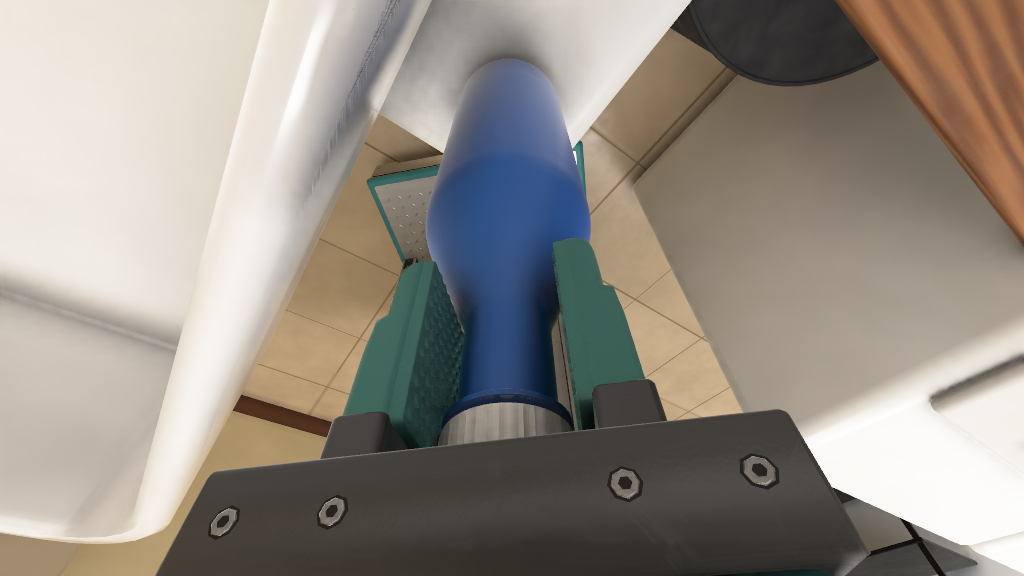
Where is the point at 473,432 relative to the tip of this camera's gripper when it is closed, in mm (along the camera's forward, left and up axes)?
(-45, 6, -27)

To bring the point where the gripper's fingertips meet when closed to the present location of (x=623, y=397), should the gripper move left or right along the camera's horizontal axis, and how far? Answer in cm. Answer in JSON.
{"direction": "right", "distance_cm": 2.2}

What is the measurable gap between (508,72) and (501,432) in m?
0.205

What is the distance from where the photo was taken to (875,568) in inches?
80.04

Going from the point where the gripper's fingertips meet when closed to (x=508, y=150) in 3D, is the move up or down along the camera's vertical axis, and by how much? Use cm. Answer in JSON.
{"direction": "up", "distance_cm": 5.2}

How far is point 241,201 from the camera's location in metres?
0.123

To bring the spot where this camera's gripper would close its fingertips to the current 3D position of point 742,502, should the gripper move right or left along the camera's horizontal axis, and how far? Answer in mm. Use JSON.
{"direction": "right", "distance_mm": 32}

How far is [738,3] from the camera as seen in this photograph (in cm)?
53.1

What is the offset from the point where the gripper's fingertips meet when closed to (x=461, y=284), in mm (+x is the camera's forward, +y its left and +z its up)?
(-3, 14, 4)

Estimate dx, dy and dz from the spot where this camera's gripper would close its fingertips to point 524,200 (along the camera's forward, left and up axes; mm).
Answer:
(4, -6, 32)

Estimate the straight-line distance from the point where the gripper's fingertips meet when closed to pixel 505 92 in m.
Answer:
0.119

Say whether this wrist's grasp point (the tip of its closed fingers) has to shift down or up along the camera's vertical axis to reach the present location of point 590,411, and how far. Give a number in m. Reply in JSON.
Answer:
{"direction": "down", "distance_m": 0.021}

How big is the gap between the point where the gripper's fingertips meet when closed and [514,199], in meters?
0.032

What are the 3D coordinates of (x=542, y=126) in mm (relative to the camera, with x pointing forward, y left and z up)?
(175, -13, 68)

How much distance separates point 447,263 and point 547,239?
0.034 meters

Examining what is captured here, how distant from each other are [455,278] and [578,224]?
0.048 meters

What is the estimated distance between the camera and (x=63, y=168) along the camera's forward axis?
0.283 metres

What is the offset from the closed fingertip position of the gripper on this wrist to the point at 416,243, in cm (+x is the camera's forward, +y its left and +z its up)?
(106.1, 27.0, 13.0)

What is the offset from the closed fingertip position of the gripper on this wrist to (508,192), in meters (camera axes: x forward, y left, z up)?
(0.005, -0.001, 0.034)

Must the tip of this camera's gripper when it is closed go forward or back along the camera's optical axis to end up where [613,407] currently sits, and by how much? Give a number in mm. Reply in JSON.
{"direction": "back", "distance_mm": 58}
